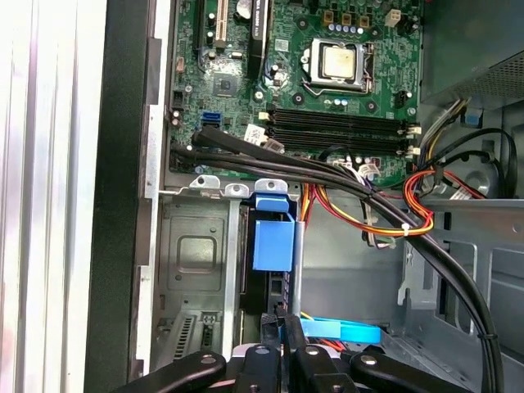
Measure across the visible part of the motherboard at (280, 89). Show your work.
Actual size ≈ 24.8 cm
Endpoints: (171, 88), (418, 92)
Size in pixels = √((418 - 171)² + (92 - 88)²) = 247 px
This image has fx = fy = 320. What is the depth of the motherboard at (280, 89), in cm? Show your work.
Depth = focal length · actual size / size in pixels = 320 · 24.8 / 247 = 32.1 cm
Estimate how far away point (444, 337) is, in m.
0.277
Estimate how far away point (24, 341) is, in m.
0.300
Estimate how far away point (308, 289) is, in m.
0.332
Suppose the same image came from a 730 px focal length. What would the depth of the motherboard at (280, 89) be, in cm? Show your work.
Depth = focal length · actual size / size in pixels = 730 · 24.8 / 247 = 73.3 cm
